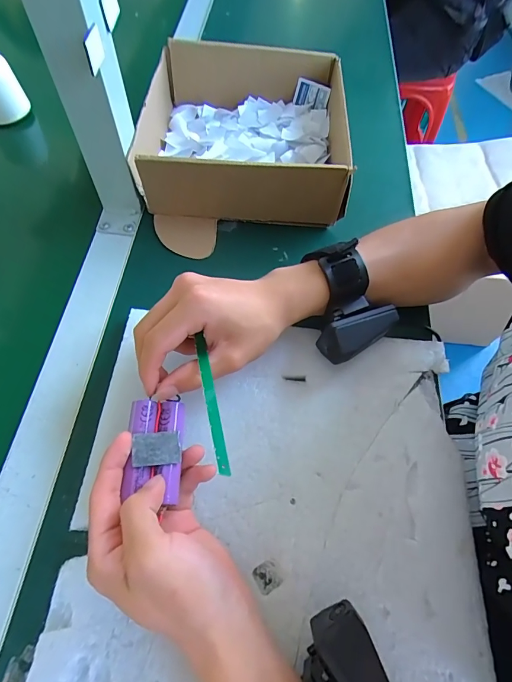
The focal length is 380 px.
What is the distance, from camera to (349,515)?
0.272 m

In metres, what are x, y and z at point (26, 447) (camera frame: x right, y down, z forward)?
(-0.176, 0.081, 0.290)

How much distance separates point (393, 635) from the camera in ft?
0.786

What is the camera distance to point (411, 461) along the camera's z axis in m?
0.290

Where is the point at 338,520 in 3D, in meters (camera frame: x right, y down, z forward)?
(0.059, 0.128, 0.270)

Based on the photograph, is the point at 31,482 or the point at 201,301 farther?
the point at 31,482

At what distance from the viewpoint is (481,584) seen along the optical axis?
256mm

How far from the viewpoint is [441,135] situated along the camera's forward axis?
1.776m

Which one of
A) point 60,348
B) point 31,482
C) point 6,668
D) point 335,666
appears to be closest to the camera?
point 335,666

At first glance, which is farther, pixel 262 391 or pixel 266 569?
pixel 262 391

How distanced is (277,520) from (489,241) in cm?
27.6

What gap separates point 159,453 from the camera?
0.242 metres

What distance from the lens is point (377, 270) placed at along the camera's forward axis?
1.029ft

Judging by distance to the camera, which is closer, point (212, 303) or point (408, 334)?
point (212, 303)

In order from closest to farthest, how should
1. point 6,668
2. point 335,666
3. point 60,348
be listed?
point 335,666 → point 6,668 → point 60,348

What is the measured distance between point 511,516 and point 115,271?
368mm

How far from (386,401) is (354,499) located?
0.084 metres

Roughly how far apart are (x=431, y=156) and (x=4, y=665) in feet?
4.327

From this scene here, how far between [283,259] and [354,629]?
0.993ft

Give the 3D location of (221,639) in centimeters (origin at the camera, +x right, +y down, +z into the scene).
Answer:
(-1.7, 14.5, 18.5)

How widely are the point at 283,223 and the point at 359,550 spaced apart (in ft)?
1.013

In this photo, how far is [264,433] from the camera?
29.5 cm

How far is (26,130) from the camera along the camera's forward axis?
48.8 cm
